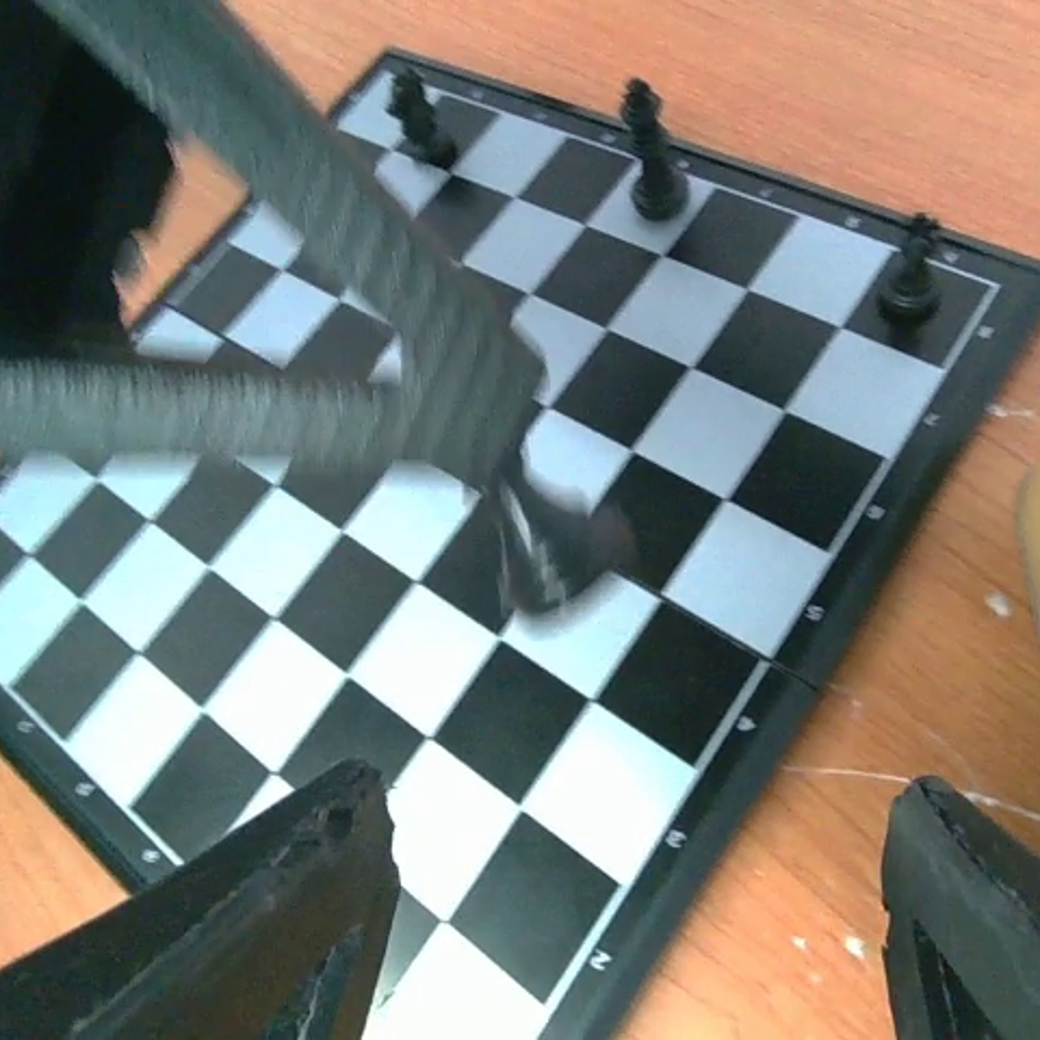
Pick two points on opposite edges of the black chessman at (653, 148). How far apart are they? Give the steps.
Physical size ≈ 4.3 cm
Edge pixels: (644, 81), (663, 219)
Apparent size = √((663 − 644)² + (219 − 81)²) = 139 px
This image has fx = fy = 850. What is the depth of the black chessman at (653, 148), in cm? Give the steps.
Distance = focal length × physical size ÷ apparent size = 850 × 4.3 ÷ 139 = 26.3 cm
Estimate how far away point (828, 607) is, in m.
0.215
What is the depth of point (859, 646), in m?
0.225
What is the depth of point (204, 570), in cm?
25.9
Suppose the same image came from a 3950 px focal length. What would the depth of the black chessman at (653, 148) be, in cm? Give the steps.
Distance = focal length × physical size ÷ apparent size = 3950 × 4.3 ÷ 139 = 122.2 cm
